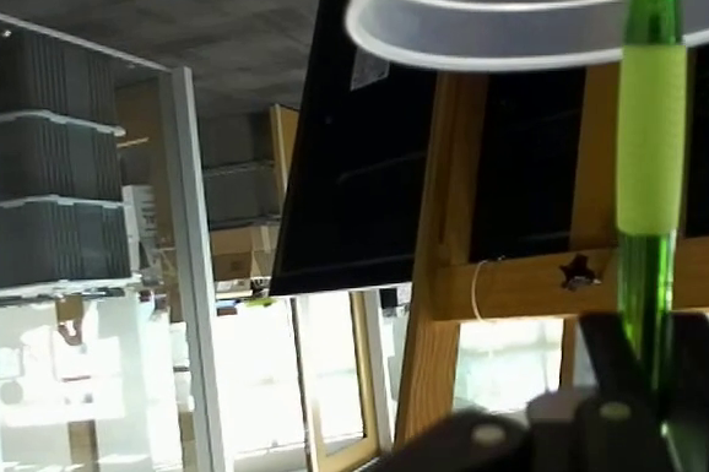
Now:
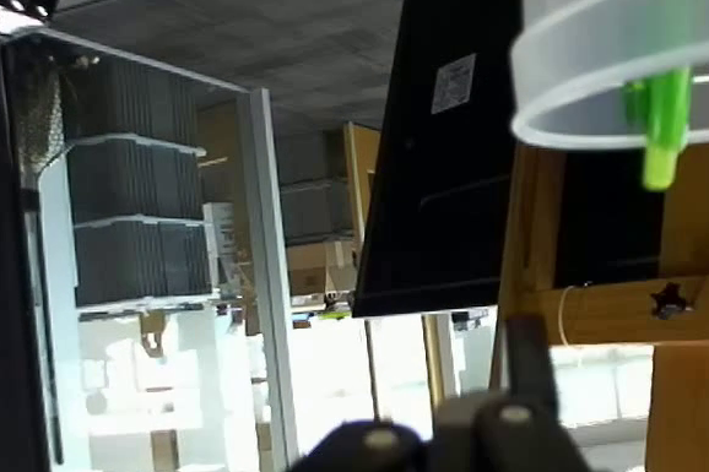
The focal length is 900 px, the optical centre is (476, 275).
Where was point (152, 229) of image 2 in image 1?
[68, 211]
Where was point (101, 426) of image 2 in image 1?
[15, 416]
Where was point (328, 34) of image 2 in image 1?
[252, 13]
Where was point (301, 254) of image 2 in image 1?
[225, 238]
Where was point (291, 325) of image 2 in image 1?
[215, 311]
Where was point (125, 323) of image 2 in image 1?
[41, 309]
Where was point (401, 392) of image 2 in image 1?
[329, 380]
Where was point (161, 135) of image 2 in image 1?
[77, 113]
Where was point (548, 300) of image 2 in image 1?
[462, 275]
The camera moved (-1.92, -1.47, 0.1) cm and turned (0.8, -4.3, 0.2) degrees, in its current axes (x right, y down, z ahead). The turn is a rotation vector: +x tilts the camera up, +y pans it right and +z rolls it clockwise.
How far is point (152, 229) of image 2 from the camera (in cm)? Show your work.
In image 1: (68, 211)
Lens distortion: small
Without the rotation = (68, 211) rotated by (-0.8, 4.3, -0.2) degrees = (147, 227)
Parallax in x = 147 - 152 = -5 px, too small to triangulate
Estimated depth ≈ 377.3 cm
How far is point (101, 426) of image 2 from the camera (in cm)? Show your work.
In image 1: (15, 416)
Lens distortion: small
Without the rotation = (15, 416) rotated by (-0.8, 4.3, -0.2) degrees = (97, 425)
Parallax in x = 97 - 101 = -4 px, too small to triangulate
Estimated depth ≈ 368.1 cm
